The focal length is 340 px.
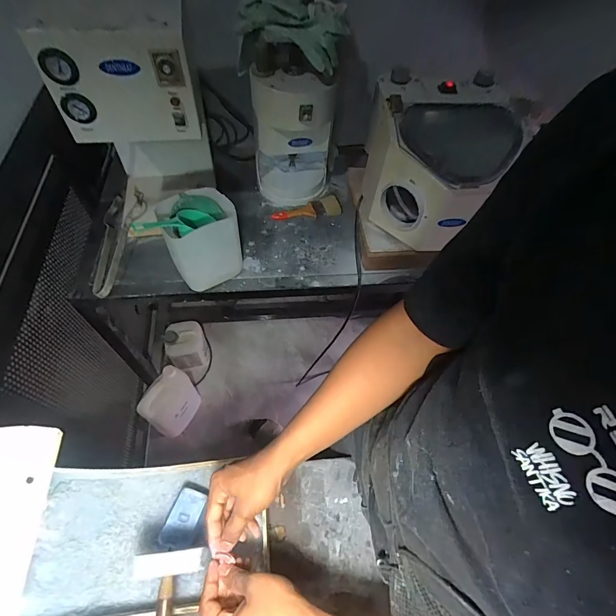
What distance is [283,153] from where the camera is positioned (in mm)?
900

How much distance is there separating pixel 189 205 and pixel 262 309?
658 millimetres

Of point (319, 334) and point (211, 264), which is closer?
point (211, 264)

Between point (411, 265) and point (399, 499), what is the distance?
2.029 ft

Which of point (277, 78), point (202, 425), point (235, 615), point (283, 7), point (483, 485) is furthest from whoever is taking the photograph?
point (202, 425)

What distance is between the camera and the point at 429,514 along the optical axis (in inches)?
11.74

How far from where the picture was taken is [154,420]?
3.705ft

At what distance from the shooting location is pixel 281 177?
0.989 m

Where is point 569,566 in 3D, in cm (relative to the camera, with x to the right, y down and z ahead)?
(16.4, 16.2, 21.6)

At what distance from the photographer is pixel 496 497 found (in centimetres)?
27.2

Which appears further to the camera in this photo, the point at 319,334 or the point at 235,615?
the point at 319,334

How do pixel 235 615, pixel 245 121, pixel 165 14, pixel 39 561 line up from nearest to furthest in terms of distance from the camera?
1. pixel 235 615
2. pixel 39 561
3. pixel 165 14
4. pixel 245 121

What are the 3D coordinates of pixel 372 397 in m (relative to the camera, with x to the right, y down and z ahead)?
(0.082, 0.115, 0.440)

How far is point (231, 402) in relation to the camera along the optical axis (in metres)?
1.357

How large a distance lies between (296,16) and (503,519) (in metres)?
0.884

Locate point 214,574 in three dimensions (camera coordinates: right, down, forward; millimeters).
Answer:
(-113, 324, 418)

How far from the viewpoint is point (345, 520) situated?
578 millimetres

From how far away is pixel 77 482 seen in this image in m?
0.538

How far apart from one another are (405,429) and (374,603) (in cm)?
34.0

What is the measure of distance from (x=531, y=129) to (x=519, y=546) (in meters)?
0.845

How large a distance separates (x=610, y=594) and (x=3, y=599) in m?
0.407

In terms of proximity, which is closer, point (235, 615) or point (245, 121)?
point (235, 615)

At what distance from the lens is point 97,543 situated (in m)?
0.516
